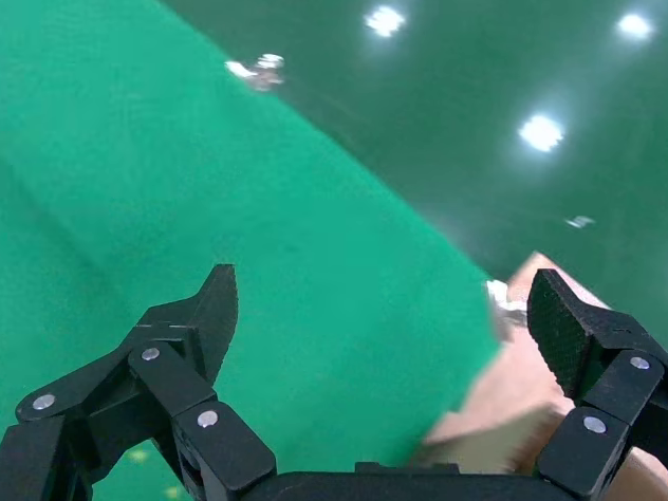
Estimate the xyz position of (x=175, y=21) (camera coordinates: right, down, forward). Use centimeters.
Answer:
(-24.6, -35.8, 73.3)

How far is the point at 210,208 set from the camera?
577 mm

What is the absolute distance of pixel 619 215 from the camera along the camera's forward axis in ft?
1.802

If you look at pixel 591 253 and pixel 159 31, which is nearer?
pixel 591 253

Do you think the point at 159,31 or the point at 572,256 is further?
the point at 159,31

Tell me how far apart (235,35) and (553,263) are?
1.841 feet

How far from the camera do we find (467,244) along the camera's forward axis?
21.57 inches

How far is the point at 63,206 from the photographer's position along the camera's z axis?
59.7cm

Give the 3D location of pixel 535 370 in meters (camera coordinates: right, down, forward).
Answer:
(0.216, 0.129, 0.481)

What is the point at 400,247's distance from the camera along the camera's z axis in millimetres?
542

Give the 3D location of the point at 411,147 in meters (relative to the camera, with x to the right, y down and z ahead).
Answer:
(0.103, -0.136, 0.605)

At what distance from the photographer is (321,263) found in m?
0.540

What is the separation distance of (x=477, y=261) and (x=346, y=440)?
24.9 centimetres

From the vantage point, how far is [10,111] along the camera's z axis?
0.689 m

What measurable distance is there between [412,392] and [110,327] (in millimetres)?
337

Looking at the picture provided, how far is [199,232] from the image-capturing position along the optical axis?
0.565 metres

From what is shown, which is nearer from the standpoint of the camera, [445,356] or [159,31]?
[445,356]

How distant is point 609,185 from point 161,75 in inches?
25.21

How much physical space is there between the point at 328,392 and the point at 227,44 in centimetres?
53.1

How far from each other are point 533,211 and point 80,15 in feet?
2.500

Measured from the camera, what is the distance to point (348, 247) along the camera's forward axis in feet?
1.790
